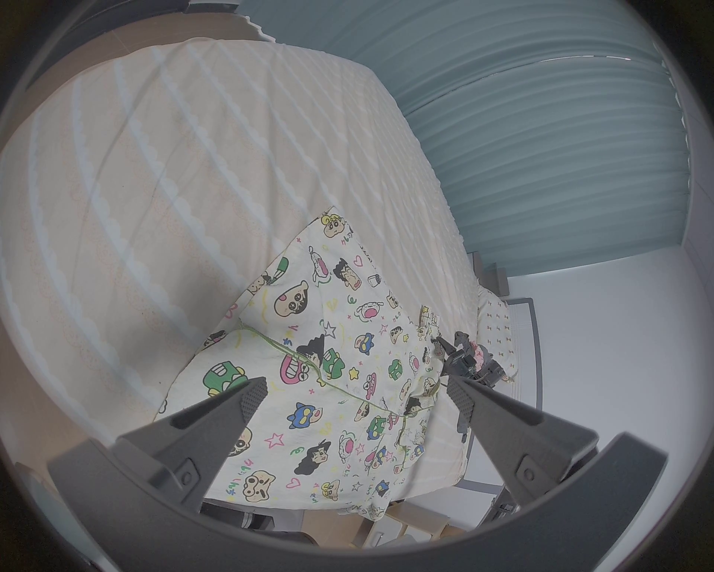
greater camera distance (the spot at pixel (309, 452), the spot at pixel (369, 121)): The spot at pixel (369, 121).
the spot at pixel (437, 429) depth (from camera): 56 centimeters.
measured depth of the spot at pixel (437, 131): 99 centimeters.
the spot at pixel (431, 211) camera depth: 76 centimeters.
